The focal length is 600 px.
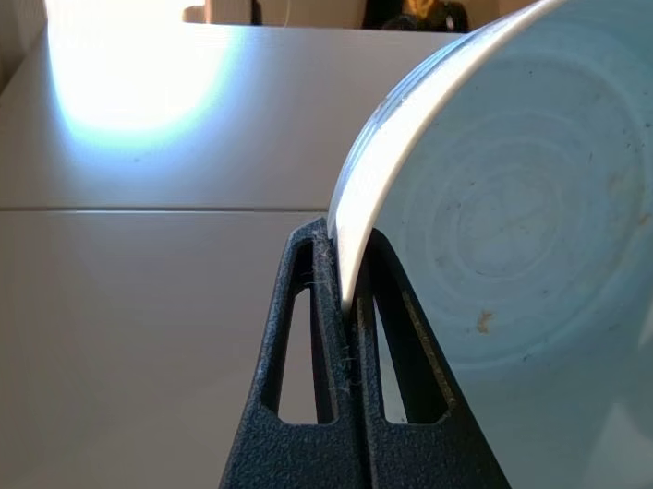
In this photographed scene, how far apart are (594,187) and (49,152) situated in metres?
0.375

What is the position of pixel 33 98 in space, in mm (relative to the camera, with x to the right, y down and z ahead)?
(-242, -121, 484)

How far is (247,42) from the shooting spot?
63.3cm

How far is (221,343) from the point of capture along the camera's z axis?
0.308 meters

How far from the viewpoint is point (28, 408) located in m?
0.260

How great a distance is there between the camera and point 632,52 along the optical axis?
5.79 inches

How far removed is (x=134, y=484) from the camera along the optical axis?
0.788 feet

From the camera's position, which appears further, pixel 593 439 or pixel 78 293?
pixel 78 293

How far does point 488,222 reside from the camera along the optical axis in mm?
175

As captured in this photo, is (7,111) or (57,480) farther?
(7,111)

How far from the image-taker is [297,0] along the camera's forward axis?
2.008 metres

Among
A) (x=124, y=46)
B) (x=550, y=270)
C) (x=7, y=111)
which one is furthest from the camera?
(x=124, y=46)

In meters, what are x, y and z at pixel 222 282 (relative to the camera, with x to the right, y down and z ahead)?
(-0.061, 0.022, 0.345)

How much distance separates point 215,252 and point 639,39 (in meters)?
0.267

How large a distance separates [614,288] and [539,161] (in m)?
0.053

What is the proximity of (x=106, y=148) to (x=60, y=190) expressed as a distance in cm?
6.0

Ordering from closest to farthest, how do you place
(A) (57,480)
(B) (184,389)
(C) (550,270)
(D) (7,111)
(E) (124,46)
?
(C) (550,270)
(A) (57,480)
(B) (184,389)
(D) (7,111)
(E) (124,46)

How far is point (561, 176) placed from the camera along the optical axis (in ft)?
0.564

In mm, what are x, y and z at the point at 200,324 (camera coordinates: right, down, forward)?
(-67, 42, 316)

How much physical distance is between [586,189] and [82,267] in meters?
0.270

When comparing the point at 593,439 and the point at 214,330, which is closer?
the point at 593,439

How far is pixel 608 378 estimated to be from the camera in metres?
0.186

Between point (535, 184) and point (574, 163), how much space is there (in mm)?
11
